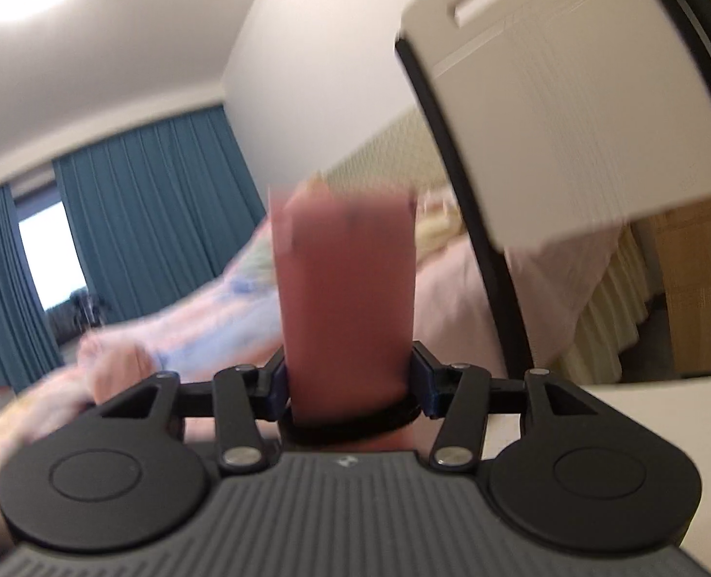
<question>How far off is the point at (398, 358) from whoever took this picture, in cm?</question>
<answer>11.3 cm.</answer>
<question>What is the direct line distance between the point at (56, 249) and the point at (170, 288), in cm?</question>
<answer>118.2 cm.</answer>
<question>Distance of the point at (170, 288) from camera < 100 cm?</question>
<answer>No.</answer>
